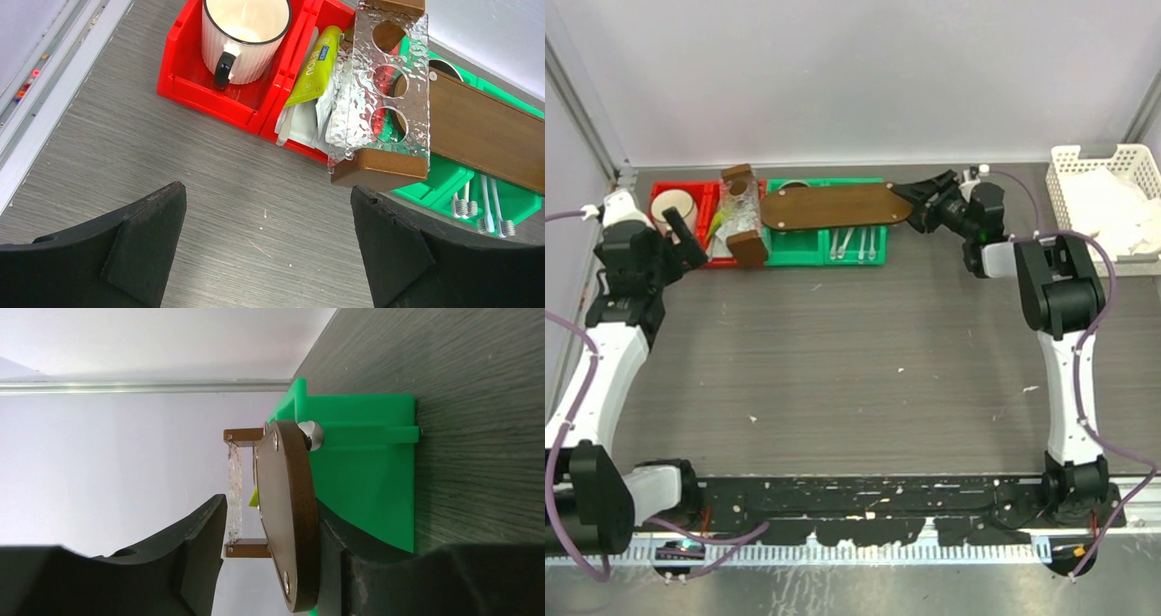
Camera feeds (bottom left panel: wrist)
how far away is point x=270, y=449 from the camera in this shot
Around 0.155 m.

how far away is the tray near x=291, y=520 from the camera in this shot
I'd estimate 0.112 m.

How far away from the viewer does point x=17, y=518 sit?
Point x=17, y=518 sits about 0.755 m away.

